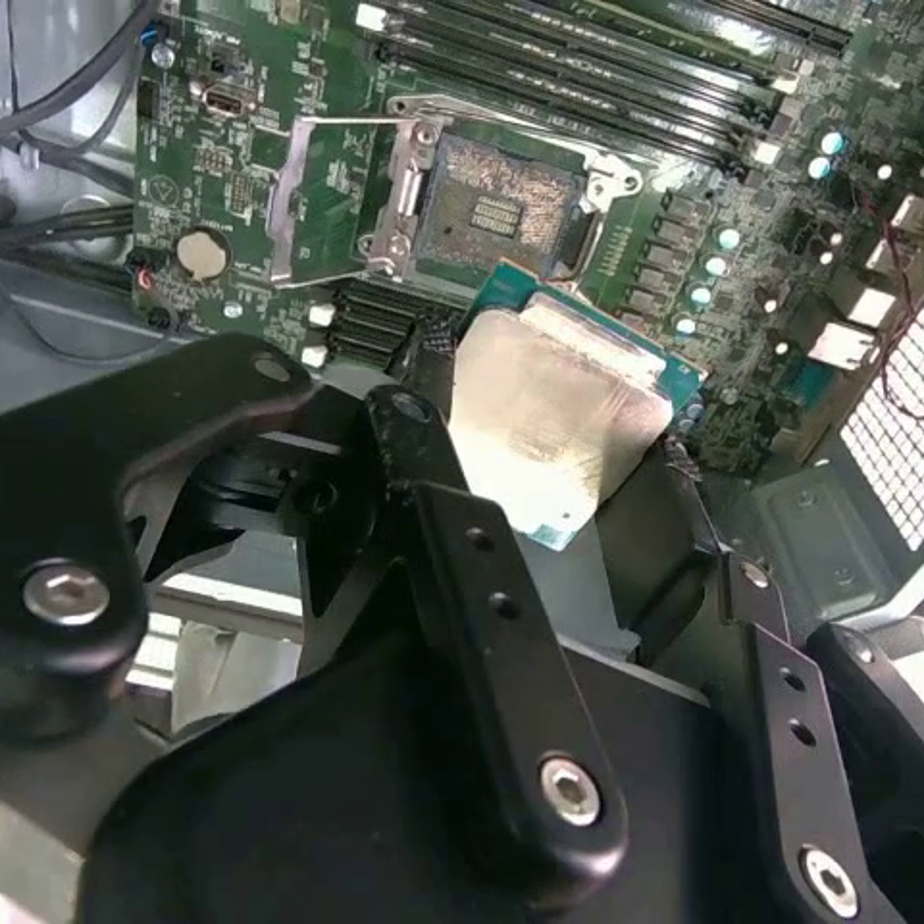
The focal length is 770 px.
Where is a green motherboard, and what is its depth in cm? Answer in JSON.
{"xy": [745, 124], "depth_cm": 28.3}
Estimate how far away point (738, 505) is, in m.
0.34
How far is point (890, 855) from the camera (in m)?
0.09
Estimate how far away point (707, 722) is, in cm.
8.8
